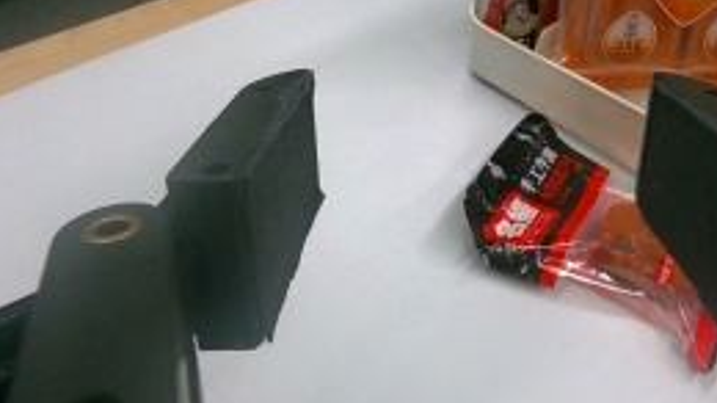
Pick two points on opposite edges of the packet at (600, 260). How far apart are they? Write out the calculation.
Real span ≈ 15.3 cm
Edge pixels: (486, 167), (715, 354)
Span in pixels = √((715 - 486)² + (354 - 167)²) = 296 px
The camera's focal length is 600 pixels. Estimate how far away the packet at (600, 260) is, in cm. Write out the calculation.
Distance from the camera = focal length · real span / span in pixels = 600 · 15.3 / 296 = 31.0 cm
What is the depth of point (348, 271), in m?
0.310
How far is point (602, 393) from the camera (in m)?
0.277
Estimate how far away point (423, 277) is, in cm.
31.3
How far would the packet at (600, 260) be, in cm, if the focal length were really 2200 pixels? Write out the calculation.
Distance from the camera = focal length · real span / span in pixels = 2200 · 15.3 / 296 = 113.7 cm
